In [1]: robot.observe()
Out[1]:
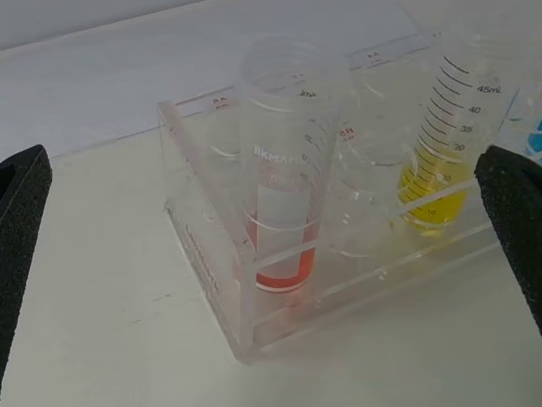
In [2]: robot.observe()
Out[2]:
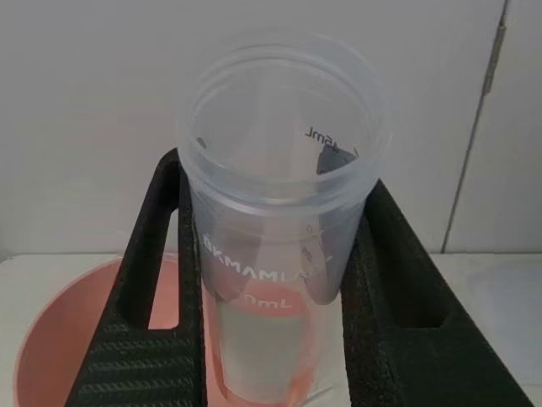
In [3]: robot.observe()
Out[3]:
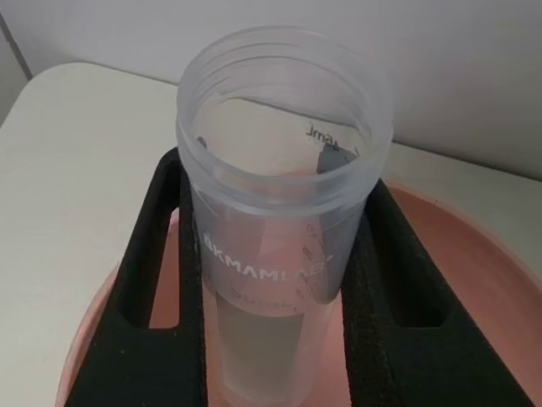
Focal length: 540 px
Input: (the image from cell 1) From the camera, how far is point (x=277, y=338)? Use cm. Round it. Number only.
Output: 24
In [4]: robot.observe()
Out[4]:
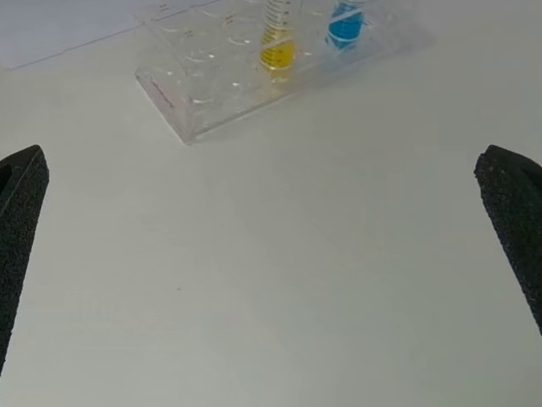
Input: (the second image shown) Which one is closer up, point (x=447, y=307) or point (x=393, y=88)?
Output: point (x=447, y=307)
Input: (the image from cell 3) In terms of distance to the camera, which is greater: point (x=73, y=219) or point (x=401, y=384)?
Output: point (x=73, y=219)
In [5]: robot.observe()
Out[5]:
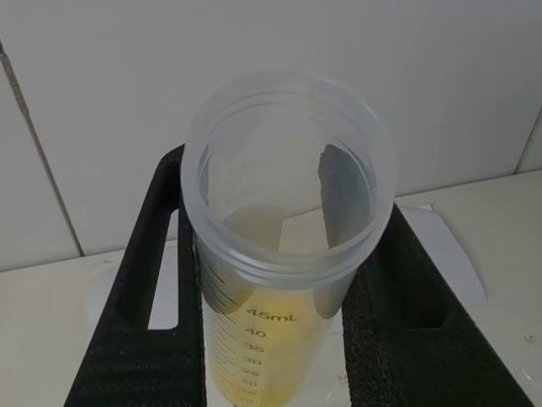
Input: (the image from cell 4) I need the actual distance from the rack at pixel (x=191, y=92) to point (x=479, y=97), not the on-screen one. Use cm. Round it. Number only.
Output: 26
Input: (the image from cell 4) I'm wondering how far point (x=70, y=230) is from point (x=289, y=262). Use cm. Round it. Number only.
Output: 16
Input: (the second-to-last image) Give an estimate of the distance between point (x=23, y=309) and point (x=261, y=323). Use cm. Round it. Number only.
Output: 16
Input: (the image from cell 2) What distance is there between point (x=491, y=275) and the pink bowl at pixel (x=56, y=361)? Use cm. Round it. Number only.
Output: 32
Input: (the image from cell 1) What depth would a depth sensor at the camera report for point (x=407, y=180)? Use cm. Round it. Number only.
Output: 23
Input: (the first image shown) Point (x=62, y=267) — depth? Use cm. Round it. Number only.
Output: 25
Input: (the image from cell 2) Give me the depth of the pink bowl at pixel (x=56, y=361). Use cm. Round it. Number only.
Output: 34
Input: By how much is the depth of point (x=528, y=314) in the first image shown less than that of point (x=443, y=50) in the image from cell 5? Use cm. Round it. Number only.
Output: 15
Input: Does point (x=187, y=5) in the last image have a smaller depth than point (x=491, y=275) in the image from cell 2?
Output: Yes.
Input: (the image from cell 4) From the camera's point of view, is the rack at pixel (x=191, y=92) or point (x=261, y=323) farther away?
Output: rack at pixel (x=191, y=92)
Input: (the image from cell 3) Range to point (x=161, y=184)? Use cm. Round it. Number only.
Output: 11
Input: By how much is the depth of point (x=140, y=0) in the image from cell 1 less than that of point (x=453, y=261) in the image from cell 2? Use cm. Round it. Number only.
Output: 8
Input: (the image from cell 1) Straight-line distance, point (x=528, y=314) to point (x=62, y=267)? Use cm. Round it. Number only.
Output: 21
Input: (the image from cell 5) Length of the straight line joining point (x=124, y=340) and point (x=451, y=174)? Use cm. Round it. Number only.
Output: 46
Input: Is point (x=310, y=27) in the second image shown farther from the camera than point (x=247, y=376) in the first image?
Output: Yes.
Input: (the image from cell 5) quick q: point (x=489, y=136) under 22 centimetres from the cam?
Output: No.
